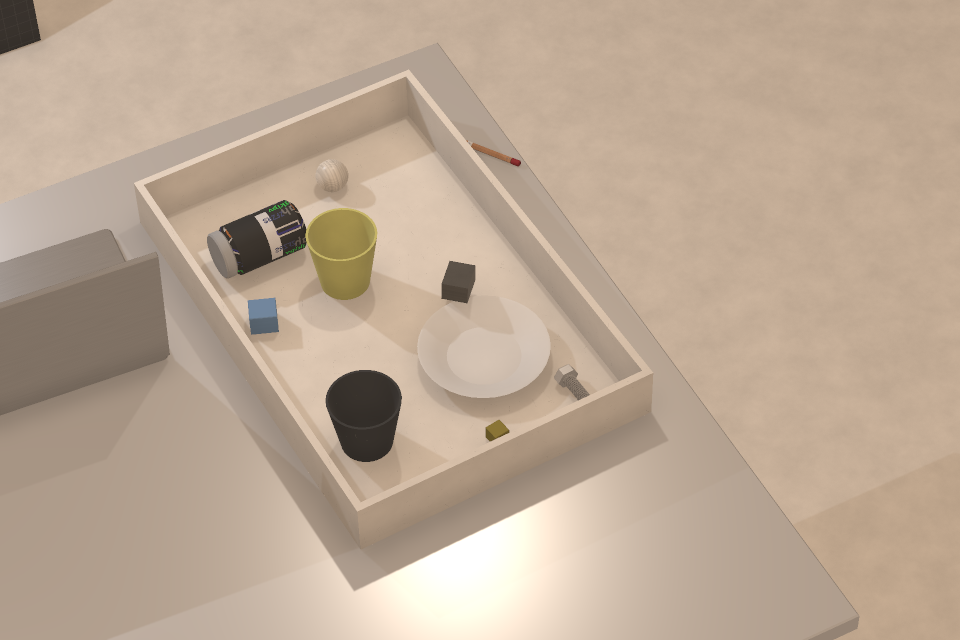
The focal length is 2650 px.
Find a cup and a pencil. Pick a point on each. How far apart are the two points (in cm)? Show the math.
Cup: at (342, 251), depth ~ 335.5 cm
Pencil: at (495, 154), depth ~ 348.6 cm
Offset in the image plane ~ 23.4 cm
Depth offset = 348.6 - 335.5 = 13.1 cm
Straight-line distance = sqrt(offset in the image plane**2 + depth offset**2) = sqrt(23.4**2 + 13.1**2) = 26.8 cm
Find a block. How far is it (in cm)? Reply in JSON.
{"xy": [263, 316], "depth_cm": 327.6}
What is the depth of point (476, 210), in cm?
342.7
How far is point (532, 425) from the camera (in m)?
3.106
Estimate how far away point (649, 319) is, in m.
4.192
